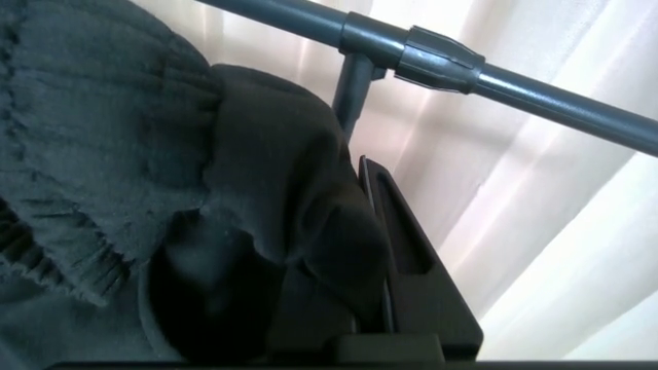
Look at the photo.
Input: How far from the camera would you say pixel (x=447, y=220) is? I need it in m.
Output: Roughly 0.589 metres from the viewpoint.
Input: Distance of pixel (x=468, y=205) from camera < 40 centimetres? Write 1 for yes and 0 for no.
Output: 0
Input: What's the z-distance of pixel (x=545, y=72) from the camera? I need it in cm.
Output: It's roughly 39.1 centimetres from the lens.
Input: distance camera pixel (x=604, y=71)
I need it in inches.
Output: Pixel (x=604, y=71) sits about 14.8 inches away.
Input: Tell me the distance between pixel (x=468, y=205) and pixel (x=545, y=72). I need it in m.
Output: Roughly 0.236 metres.
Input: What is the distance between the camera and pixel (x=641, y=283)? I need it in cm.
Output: 55.3 centimetres from the camera.
